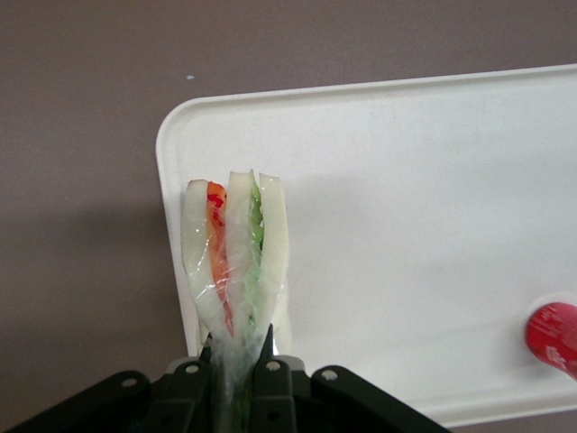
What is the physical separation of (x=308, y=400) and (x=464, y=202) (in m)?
0.218

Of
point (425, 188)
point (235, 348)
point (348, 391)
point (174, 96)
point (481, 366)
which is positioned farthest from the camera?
point (481, 366)

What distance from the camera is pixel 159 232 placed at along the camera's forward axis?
255 mm

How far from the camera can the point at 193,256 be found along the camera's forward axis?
14.5 cm

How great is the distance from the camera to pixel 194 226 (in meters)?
0.153

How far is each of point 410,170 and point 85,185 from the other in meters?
0.237

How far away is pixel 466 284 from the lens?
0.909 feet

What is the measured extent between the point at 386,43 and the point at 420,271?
171 mm

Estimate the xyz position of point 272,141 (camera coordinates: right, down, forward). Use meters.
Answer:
(-0.013, -0.057, 0.250)

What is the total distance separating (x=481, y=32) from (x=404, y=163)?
10.9 cm

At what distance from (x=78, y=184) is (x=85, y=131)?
0.123 feet

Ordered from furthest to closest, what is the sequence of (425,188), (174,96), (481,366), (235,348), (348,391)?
(481,366), (425,188), (174,96), (235,348), (348,391)

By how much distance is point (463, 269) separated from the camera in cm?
27.5

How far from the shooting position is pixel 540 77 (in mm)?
260

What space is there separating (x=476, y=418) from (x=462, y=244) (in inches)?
5.97

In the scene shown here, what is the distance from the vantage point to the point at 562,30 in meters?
0.257

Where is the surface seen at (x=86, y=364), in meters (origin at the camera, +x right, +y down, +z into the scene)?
(-0.157, 0.110, 0.265)

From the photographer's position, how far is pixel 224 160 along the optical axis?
0.817ft

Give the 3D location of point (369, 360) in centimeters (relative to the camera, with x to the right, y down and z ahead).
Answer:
(6.3, 11.2, 27.9)

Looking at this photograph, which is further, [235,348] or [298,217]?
[298,217]

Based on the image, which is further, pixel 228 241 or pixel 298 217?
pixel 298 217

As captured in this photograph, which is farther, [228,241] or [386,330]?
[386,330]

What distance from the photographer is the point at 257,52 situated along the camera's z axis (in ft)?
0.798
